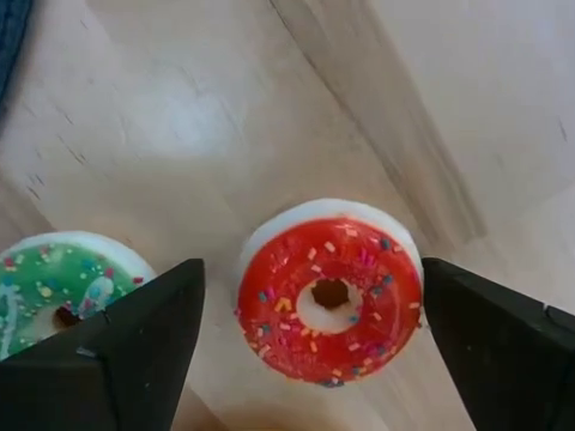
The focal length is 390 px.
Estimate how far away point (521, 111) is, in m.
0.098
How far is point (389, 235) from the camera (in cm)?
8.9
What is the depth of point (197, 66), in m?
0.094
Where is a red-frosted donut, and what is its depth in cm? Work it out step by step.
Position in the image: (330, 292)
Edges: (270, 365), (388, 231)
Span in the image = √((388 - 270)² + (365 - 231)²) = 179 px
Physical span ≈ 4.4 cm
Distance = focal length × physical span / span in the image = 390 × 4.4 / 179 = 9.6 cm
